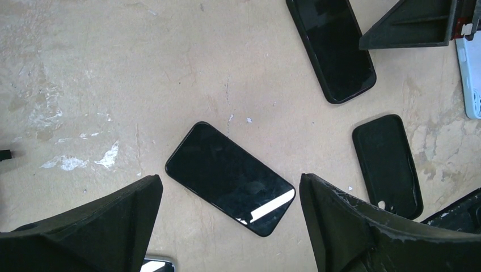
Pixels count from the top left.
What is the lateral distance, with direction, from the gripper tips to the light blue case near <468, 47>? (in mm)
For the fingers to line up with the light blue case near <468, 47>, the hand should shift 336 mm right.
How should I move, left or right, to get my gripper in line with the black phone case near <379, 139>?
The black phone case near <379, 139> lies to the gripper's right.
Camera-to-black phone case near <379, 139> range? (in mm)
From where the picture was taken, the black phone case near <379, 139> is about 325 mm away.
